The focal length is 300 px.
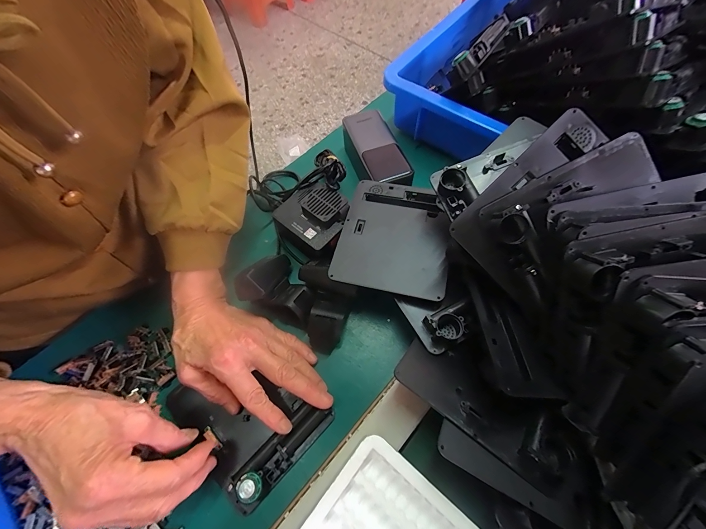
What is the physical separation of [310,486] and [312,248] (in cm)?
22.0

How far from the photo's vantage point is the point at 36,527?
0.818ft

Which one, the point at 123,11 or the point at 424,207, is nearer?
the point at 123,11

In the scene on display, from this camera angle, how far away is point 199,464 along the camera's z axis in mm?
227

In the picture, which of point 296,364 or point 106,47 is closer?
point 106,47

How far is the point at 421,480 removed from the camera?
23.0cm

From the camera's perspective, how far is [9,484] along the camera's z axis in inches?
10.31

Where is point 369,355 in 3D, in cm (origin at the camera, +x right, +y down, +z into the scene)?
(1.7, 9.4, 30.7)

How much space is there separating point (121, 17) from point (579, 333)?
347 mm

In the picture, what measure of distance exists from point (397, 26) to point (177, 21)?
2.532 metres

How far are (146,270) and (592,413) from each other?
40.3 centimetres

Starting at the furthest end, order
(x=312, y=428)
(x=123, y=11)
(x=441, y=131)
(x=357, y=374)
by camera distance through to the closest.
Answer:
(x=441, y=131) → (x=357, y=374) → (x=312, y=428) → (x=123, y=11)

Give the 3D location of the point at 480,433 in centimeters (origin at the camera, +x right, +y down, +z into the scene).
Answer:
(9.5, 12.5, 22.0)

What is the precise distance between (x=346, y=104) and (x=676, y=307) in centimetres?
183.7

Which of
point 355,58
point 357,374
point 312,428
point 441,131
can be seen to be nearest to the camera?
point 312,428

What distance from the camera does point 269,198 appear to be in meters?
0.383

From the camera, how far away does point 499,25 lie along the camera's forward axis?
0.351 m

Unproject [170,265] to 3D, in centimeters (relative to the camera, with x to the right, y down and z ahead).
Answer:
(-17.6, 0.1, 28.7)

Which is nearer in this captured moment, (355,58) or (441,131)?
(441,131)

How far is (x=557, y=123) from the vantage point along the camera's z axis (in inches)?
8.74

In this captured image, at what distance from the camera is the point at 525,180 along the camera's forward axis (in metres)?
0.229

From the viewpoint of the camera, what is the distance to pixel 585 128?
224mm

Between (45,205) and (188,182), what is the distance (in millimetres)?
111
